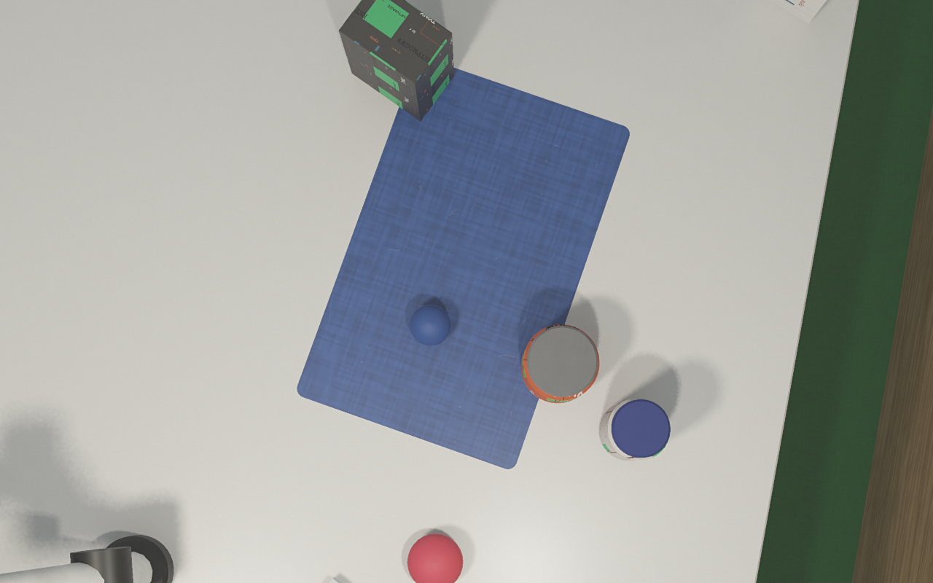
[request] Does the gap between the lens and the jar at pixel 635,429 exceed 0.8 m?
[reply] Yes
[request] How far from the camera would you say the box at pixel 399,53 is? A rough figure will do. Use a full sentence.
[reply] The depth at the box at pixel 399,53 is 1.4 m.
[request] Range to the spot at pixel 754,481? A rough figure will do. Use a full sentence.
[reply] The spot at pixel 754,481 lies at roughly 1.5 m from the camera.
